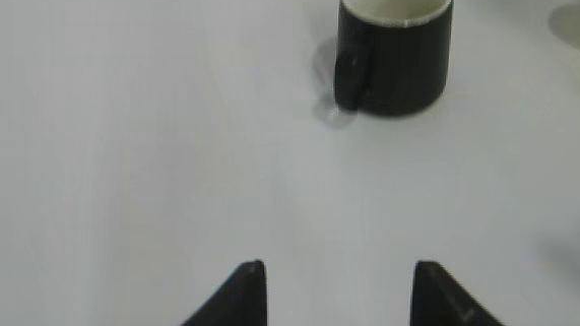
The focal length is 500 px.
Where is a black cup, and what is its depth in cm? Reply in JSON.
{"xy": [396, 2], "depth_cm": 39.4}
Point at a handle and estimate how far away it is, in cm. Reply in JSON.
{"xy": [352, 58], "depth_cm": 34.4}
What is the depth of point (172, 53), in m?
0.46
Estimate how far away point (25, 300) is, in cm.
31.0
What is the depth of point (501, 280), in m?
0.30
